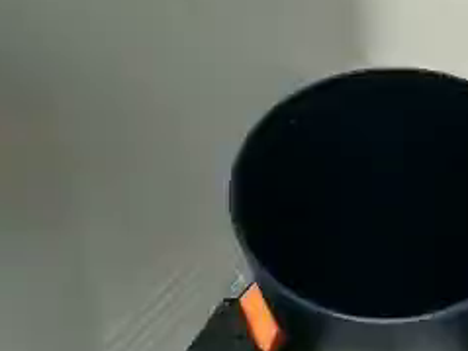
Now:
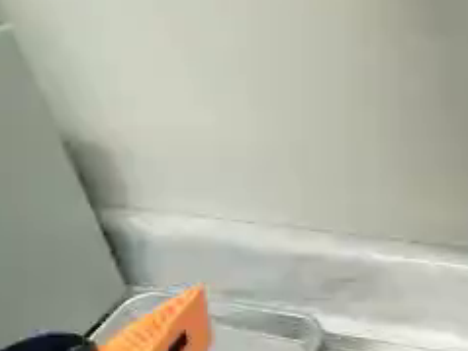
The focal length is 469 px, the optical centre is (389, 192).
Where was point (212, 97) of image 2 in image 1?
out of view
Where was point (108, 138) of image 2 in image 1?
out of view
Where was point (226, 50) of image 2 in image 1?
out of view
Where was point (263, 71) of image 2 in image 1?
out of view
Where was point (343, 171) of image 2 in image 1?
out of view
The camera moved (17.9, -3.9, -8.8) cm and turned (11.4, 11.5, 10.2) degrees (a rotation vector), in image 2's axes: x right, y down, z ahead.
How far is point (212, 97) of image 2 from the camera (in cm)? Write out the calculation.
In image 1: out of view, so can't triangulate
Depth ≈ 44.7 cm
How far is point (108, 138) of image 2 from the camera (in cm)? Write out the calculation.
In image 1: out of view, so can't triangulate
Depth ≈ 50.3 cm
